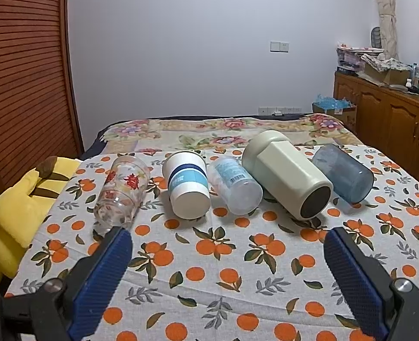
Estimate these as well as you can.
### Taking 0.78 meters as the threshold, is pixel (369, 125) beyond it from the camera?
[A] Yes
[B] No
A

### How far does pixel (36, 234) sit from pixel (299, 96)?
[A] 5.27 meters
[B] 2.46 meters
B

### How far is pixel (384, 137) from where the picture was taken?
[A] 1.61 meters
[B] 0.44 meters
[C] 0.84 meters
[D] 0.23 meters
A

